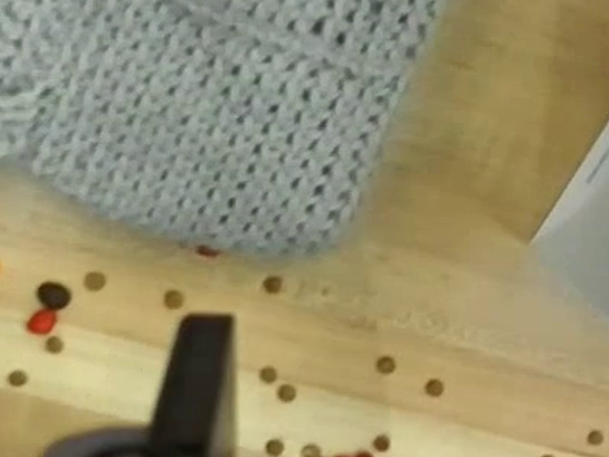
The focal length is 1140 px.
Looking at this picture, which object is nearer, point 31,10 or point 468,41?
point 31,10

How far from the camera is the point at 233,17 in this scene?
1.015ft

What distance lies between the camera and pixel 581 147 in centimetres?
36.7

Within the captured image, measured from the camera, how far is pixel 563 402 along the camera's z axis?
0.40m

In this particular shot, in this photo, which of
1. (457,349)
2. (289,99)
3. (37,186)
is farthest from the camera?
(457,349)

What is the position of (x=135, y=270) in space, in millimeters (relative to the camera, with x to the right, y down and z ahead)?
(-53, 13, 359)

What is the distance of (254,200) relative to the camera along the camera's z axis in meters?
0.33

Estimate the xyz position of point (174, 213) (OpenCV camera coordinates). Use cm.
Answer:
(-3.7, -0.4, 32.9)

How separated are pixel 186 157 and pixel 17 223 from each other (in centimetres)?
6.4

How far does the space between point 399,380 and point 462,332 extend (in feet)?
0.09

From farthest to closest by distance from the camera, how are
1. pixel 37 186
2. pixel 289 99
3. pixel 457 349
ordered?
pixel 457 349, pixel 37 186, pixel 289 99

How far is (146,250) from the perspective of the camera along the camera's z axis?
0.36 metres

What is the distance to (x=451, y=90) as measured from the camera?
35.5 centimetres

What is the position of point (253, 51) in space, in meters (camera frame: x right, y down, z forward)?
(-0.014, -0.049, 0.313)

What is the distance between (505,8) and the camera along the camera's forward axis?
1.143 feet

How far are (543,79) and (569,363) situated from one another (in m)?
0.10

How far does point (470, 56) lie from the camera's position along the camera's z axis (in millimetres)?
352

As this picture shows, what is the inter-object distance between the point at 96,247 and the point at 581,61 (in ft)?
0.54

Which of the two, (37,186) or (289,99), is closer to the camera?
(289,99)

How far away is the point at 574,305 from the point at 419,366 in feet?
0.19

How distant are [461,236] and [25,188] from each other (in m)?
0.14

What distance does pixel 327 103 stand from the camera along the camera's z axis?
31.5 centimetres

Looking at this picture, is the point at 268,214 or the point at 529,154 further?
the point at 529,154
